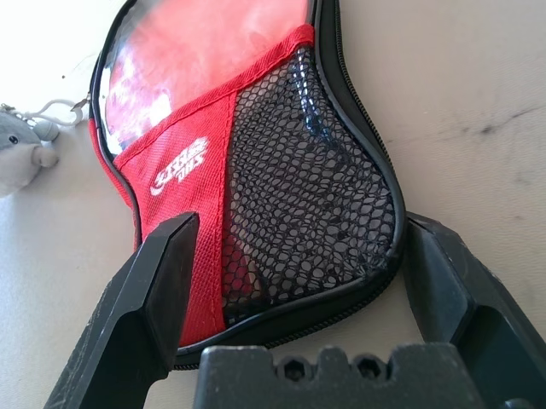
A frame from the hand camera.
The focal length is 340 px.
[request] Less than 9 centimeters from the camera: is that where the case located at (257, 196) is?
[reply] no
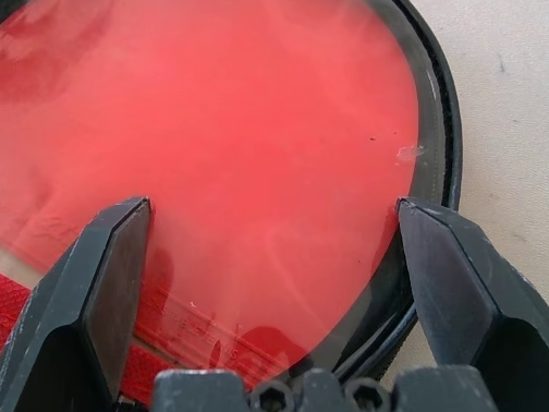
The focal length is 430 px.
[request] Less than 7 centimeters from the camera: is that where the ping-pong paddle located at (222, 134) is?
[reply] no
